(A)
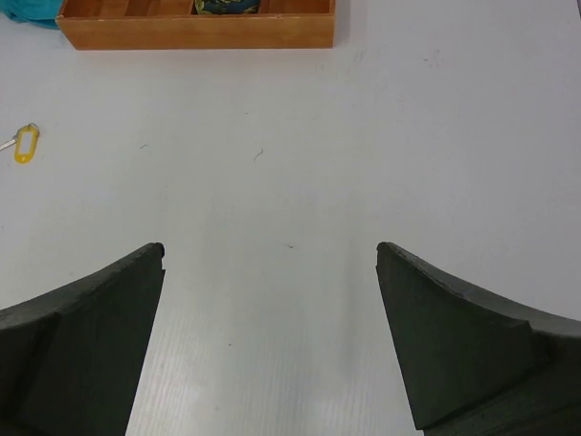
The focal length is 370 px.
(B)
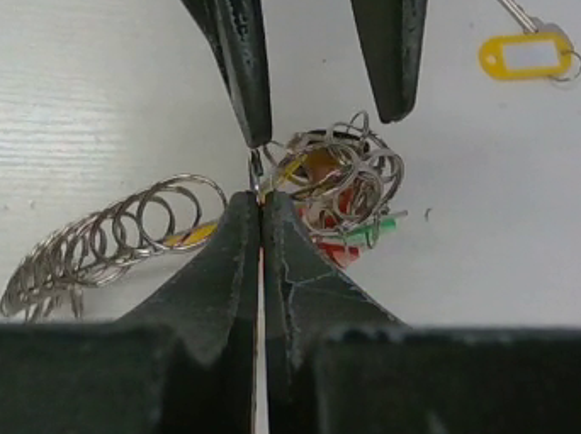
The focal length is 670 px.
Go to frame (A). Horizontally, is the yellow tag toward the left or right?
left
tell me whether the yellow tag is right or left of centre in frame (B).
right
